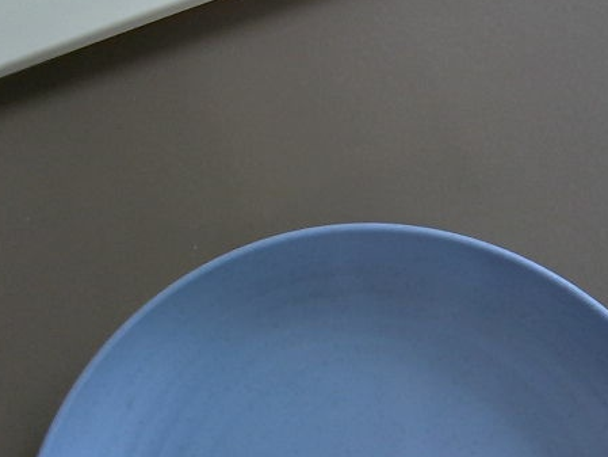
Is the camera more than 20 inches away from point 336,402?

No

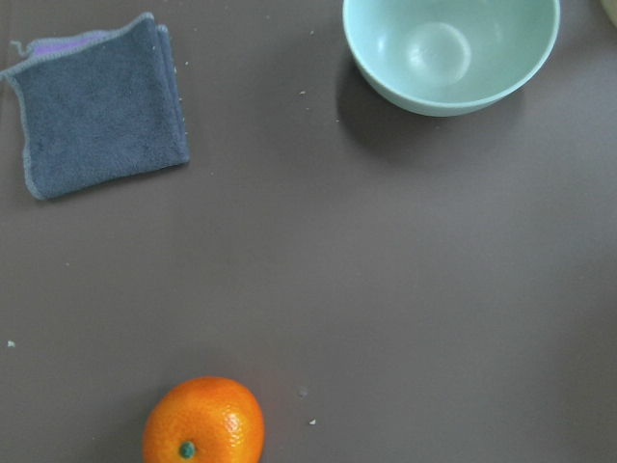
Is the camera more than 6 inches away from point 479,76?

Yes

